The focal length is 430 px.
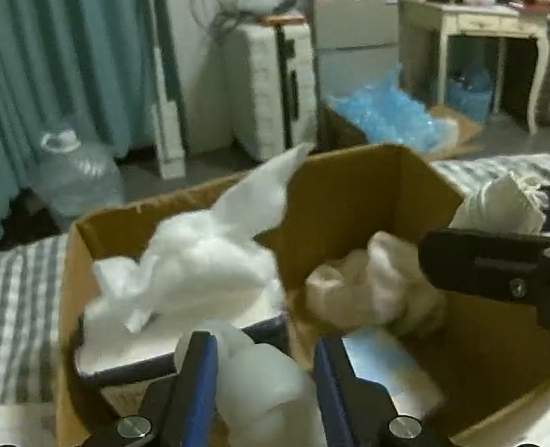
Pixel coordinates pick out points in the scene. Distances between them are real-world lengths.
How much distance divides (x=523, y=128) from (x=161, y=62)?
6.273ft

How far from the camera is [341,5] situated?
1518 mm

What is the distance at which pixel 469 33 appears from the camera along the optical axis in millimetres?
1663

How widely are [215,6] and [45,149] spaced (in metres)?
0.993

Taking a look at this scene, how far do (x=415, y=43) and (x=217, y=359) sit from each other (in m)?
2.087

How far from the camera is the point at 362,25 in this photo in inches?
62.29

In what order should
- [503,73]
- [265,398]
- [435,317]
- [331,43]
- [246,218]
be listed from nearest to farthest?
[265,398] < [246,218] < [435,317] < [331,43] < [503,73]

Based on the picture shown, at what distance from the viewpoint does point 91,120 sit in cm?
185.9

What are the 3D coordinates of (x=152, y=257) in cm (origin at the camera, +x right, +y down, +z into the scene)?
(-4.2, 1.2, 14.2)

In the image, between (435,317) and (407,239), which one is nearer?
(435,317)

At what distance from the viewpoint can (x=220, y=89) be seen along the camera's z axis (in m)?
1.927

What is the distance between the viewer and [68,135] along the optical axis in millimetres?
1265

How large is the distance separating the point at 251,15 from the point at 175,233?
1645 mm

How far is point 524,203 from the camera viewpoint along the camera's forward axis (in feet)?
0.441

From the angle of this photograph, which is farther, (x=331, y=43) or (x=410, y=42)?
(x=410, y=42)

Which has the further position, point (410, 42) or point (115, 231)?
point (410, 42)

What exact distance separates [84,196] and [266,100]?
0.768 meters

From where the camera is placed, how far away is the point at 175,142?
185.7 centimetres

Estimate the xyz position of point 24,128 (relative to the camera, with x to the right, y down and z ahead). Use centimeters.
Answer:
(-114.6, -44.8, 171.6)

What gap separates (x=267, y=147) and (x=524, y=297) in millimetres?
1677

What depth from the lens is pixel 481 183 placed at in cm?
41.8

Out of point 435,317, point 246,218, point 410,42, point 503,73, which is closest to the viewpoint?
point 246,218

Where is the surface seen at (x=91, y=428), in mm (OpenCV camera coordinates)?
(-70, 79, 142)
